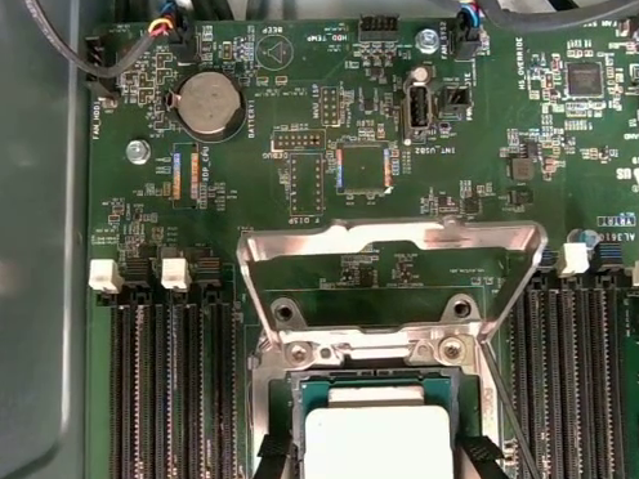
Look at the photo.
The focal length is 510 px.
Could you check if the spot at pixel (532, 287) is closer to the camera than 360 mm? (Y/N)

Y

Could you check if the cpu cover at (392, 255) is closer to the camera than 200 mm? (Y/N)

Y

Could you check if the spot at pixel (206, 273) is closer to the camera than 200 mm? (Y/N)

Y

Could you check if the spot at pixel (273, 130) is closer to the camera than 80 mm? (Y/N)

N

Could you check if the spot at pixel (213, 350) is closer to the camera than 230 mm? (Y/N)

Y

